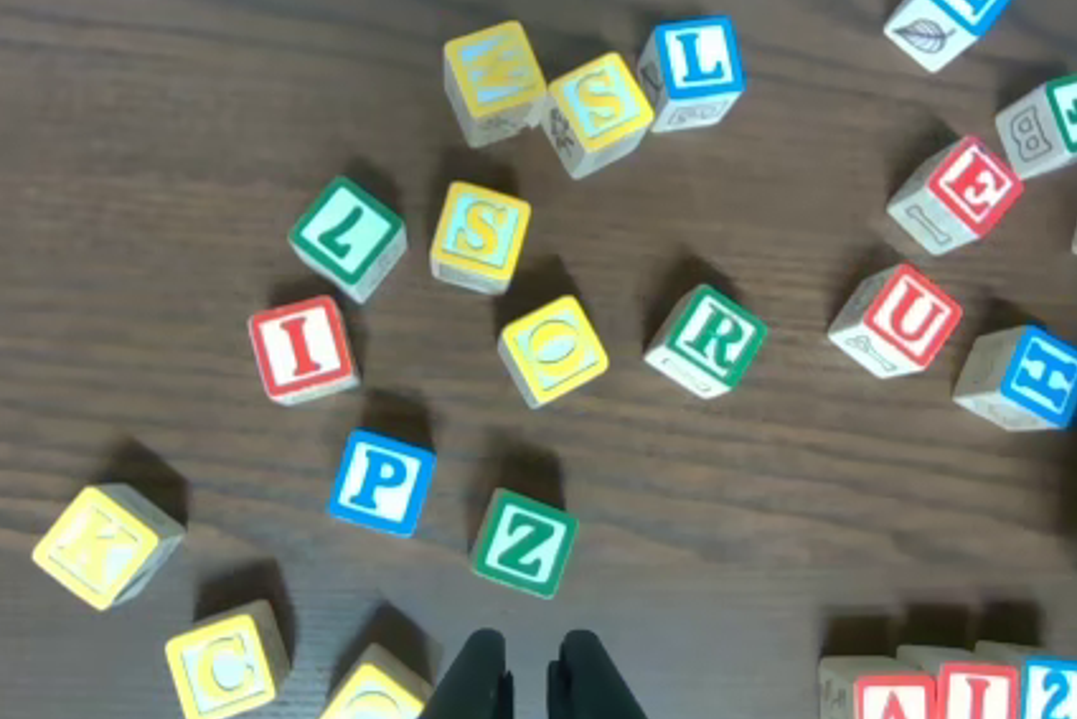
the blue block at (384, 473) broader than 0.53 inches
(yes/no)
Yes
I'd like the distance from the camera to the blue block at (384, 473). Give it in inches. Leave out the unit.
11
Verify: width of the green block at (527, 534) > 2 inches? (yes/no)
No
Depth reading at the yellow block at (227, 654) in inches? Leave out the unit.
11
